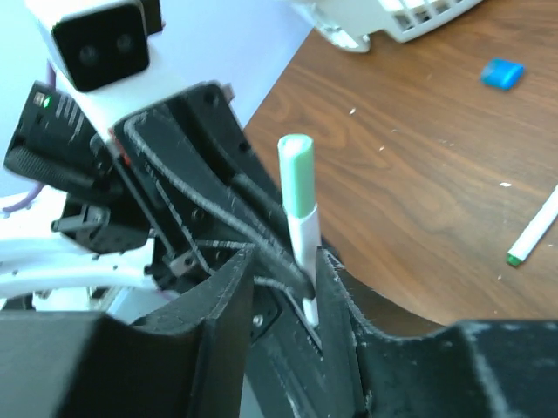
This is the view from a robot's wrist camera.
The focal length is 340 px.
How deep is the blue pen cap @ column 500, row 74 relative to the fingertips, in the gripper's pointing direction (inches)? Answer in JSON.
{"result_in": 9.7}
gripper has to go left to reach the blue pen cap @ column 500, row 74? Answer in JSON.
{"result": false}
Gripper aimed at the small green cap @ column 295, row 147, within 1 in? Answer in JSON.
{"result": false}
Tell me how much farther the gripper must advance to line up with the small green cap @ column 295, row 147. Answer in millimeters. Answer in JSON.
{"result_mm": 10}
